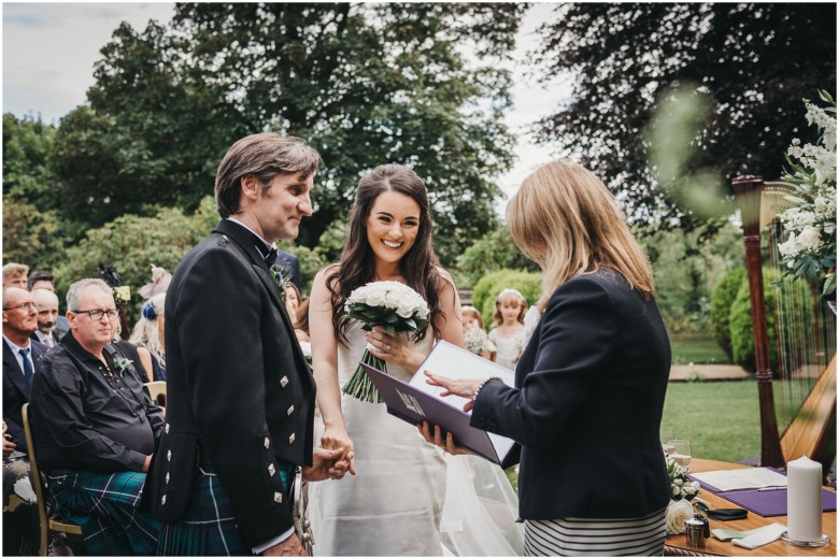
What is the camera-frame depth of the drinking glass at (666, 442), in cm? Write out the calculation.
Edge pixels: (664, 429), (667, 455)
True size across the view ≈ 11.2 cm
Size in the image = sqrt((667 - 664)^2 + (455 - 429)^2) = 26 px
Focal length ≈ 730 px
Distance from the camera = focal length * true size / size in the image = 730 * 11.2 / 26 = 314.5 cm
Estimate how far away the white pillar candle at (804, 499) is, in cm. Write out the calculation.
Edge pixels: (804, 456), (804, 542)
True size across the view ≈ 31.2 cm
Size in the image = 542 - 456 = 86 px
Distance from the camera = focal length * true size / size in the image = 730 * 31.2 / 86 = 264.8 cm
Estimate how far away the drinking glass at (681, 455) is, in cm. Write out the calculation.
Edge pixels: (685, 439), (685, 471)
True size across the view ≈ 12.9 cm
Size in the image = 471 - 439 = 32 px
Distance from the camera = focal length * true size / size in the image = 730 * 12.9 / 32 = 294.3 cm
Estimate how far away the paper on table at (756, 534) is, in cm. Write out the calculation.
Edge pixels: (733, 544), (786, 528)
True size across the view ≈ 20.5 cm
Size in the image = sqrt((786 - 733)^2 + (544 - 528)^2) = 55 px
Distance from the camera = focal length * true size / size in the image = 730 * 20.5 / 55 = 272.1 cm
